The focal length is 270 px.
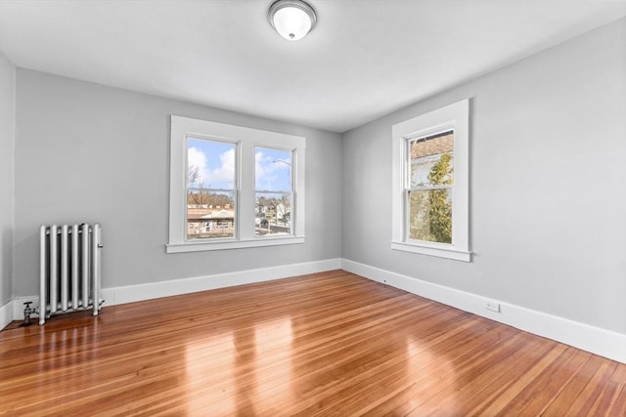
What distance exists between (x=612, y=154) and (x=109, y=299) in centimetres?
504

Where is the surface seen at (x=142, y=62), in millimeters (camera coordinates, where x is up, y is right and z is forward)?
(1443, -1678, 2637)

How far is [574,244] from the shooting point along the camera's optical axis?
7.43ft

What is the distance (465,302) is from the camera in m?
3.02

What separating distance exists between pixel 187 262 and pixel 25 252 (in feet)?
5.11

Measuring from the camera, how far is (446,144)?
3344 millimetres

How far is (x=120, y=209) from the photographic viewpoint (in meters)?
3.24

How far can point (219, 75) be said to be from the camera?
114 inches

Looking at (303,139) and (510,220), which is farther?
(303,139)

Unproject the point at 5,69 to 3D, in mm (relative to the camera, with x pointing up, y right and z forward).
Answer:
(1339, -2967, 2586)

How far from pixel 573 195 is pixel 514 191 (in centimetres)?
43

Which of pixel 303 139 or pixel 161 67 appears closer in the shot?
pixel 161 67

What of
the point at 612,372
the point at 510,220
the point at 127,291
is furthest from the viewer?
the point at 127,291

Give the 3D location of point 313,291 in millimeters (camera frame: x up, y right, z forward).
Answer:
(-1157, 7, 3732)

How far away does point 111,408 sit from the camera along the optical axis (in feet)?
5.01

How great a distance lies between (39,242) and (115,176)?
0.98 meters

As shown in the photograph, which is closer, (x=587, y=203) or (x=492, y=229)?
(x=587, y=203)

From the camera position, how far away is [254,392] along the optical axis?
1.68 m

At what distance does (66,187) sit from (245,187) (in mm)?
2020

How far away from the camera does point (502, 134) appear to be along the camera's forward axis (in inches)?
108

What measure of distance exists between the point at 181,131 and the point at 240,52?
1590 mm

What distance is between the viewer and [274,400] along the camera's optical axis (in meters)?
1.61

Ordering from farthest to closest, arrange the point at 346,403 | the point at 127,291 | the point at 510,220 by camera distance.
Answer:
the point at 127,291 > the point at 510,220 > the point at 346,403
